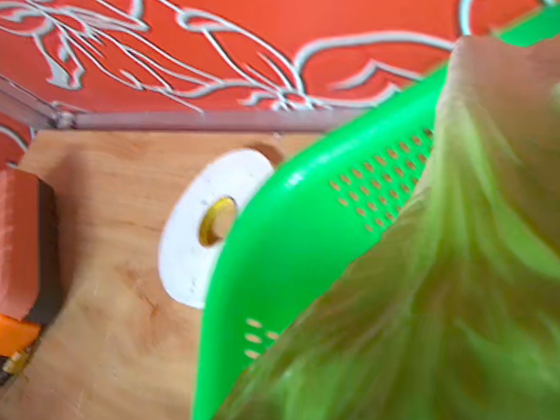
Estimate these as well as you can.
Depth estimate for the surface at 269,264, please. 30.4 cm
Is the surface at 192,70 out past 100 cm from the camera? No
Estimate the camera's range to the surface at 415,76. 36.9 cm
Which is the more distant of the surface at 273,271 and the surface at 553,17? The surface at 273,271
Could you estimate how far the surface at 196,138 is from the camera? 57.2 cm
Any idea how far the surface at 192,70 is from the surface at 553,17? 38.1 cm
